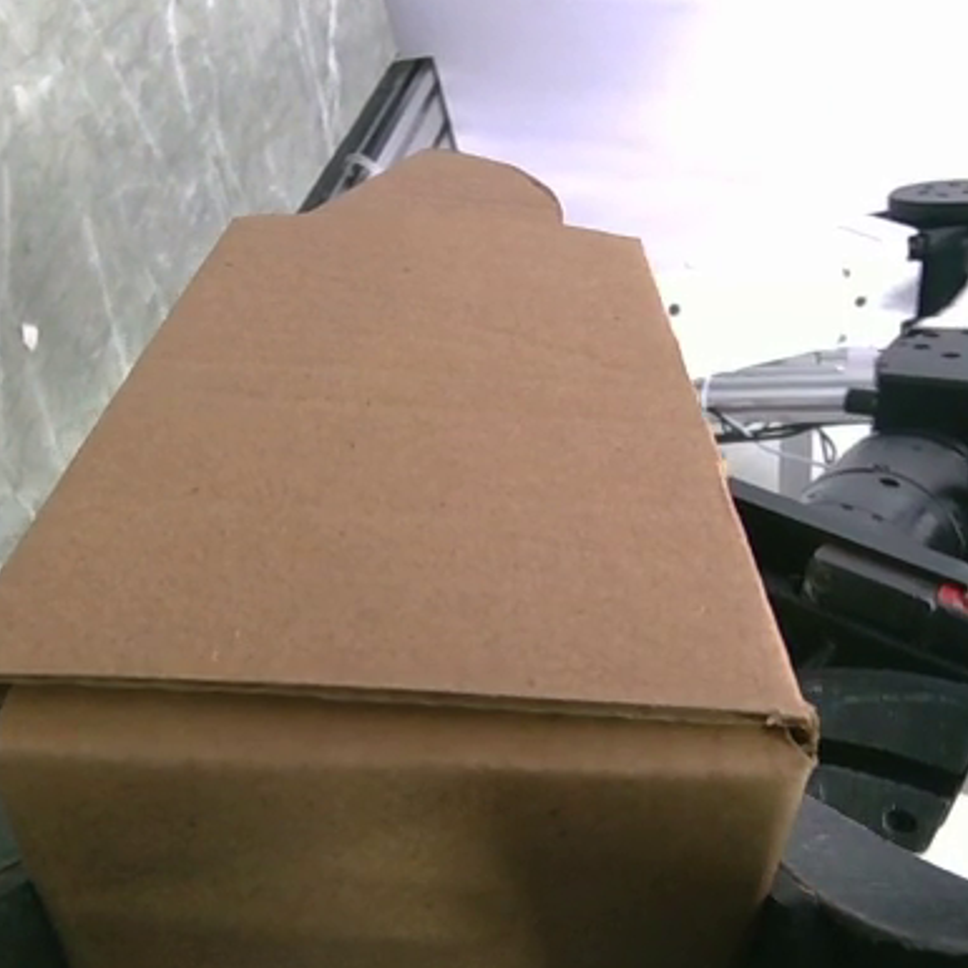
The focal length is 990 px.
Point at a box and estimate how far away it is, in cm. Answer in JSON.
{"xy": [406, 730], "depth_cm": 6.6}
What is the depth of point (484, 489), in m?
0.086
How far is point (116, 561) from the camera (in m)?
0.075
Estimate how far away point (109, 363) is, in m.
0.383
